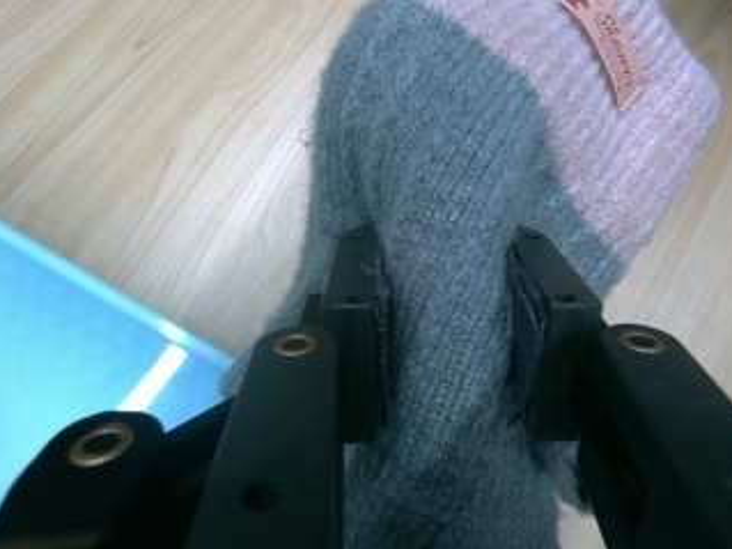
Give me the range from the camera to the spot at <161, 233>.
27.5 cm.
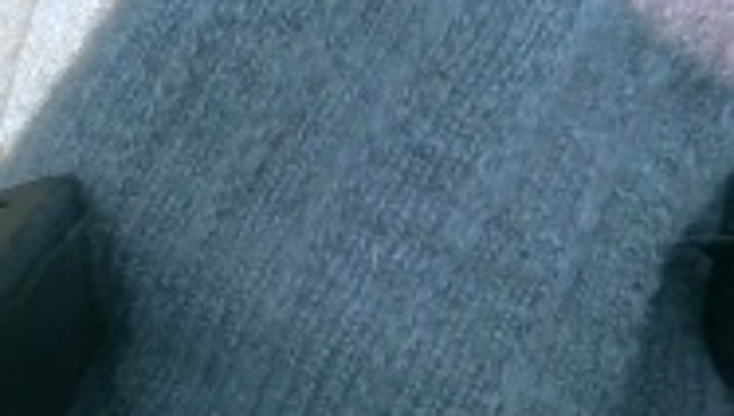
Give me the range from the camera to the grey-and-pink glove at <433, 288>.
8.9 cm.
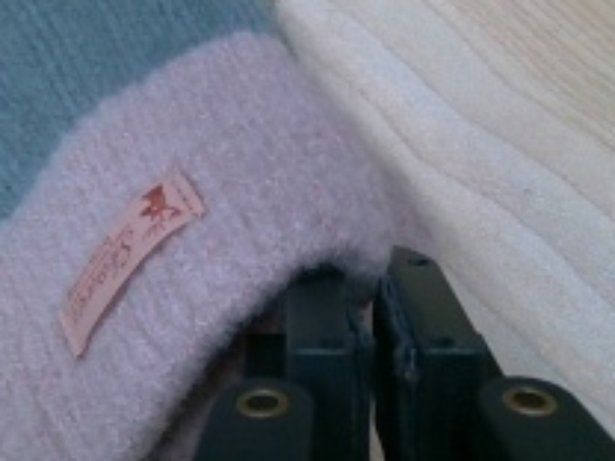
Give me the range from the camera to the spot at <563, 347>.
13.1 cm.
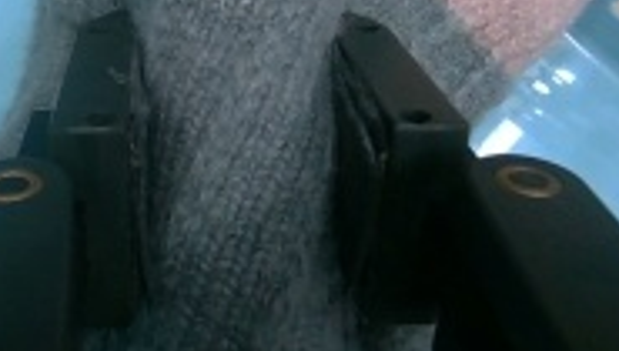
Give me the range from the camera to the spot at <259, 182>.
8.9 cm.
